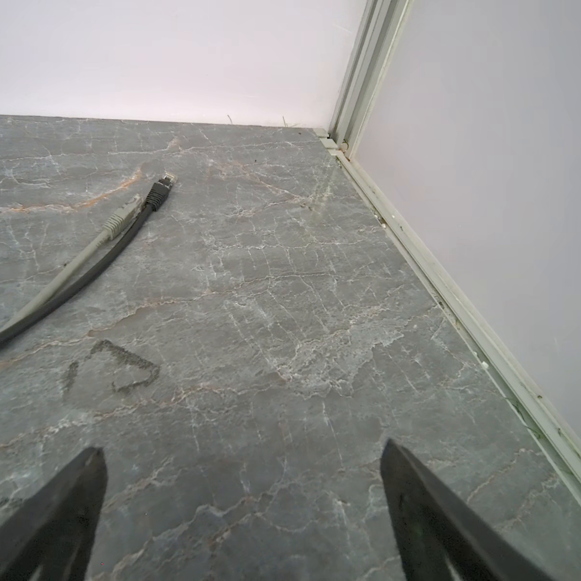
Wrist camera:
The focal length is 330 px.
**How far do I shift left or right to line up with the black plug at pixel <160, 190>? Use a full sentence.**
The lateral move that lines the hand up with the black plug at pixel <160, 190> is 6.7 cm to the left.

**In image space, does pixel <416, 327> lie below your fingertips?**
No.

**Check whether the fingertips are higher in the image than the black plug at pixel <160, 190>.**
No.

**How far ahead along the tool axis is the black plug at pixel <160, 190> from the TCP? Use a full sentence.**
Projected onto the approach axis, the distance from the fingertips to the black plug at pixel <160, 190> comes to 21.8 cm.

